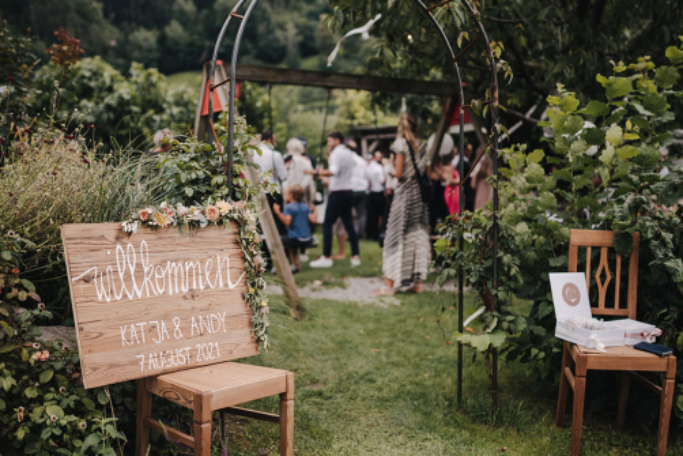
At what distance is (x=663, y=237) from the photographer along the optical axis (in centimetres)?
284

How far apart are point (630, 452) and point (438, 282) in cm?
128

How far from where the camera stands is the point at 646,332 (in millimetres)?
2762

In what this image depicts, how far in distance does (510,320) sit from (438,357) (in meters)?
1.28

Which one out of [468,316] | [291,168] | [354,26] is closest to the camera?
[468,316]

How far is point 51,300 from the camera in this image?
2.50 m

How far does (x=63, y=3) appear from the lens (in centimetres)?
3226

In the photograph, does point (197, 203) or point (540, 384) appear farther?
point (540, 384)

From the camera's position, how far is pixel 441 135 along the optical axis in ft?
21.2

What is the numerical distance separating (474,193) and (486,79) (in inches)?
79.5

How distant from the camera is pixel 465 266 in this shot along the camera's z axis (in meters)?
3.22

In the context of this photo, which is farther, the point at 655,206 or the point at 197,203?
the point at 655,206

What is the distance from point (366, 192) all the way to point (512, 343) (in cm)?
733

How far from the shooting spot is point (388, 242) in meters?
6.26

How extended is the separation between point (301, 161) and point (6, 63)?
12.9 feet

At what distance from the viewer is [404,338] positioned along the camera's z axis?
4753mm

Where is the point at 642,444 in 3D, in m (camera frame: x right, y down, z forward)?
(1.55, 1.11, 2.84)

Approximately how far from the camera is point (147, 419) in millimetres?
2309

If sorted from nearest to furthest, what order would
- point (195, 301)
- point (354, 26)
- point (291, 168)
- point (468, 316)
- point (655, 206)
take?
point (195, 301) → point (655, 206) → point (468, 316) → point (354, 26) → point (291, 168)

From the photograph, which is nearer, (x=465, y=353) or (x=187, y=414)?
(x=187, y=414)

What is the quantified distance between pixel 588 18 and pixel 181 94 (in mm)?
8140

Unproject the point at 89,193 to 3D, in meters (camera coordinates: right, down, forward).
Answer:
(-1.10, -0.15, 2.50)

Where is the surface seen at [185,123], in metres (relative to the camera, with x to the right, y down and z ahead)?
(-2.93, -1.97, 10.77)
